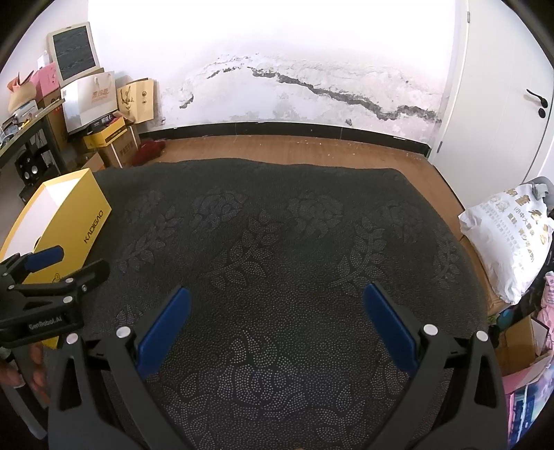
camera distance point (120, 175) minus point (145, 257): 0.151 m
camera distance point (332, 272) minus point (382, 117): -1.036 m
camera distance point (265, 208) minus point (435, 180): -0.878 m
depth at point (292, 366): 0.188 m
